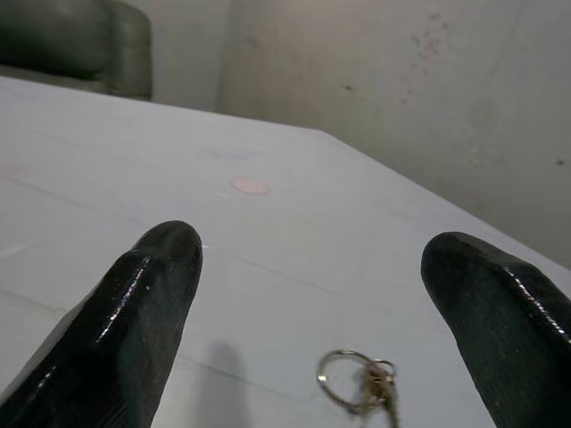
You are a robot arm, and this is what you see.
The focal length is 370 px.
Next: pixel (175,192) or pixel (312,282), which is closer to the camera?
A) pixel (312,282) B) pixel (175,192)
A
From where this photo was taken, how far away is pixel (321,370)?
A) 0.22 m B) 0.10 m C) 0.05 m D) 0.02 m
A
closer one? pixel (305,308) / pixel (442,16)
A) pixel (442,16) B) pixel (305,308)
B
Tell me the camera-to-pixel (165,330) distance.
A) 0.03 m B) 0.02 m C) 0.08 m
C
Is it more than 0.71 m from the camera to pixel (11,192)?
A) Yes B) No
B
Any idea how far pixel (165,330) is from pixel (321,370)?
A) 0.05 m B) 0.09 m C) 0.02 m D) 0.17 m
D
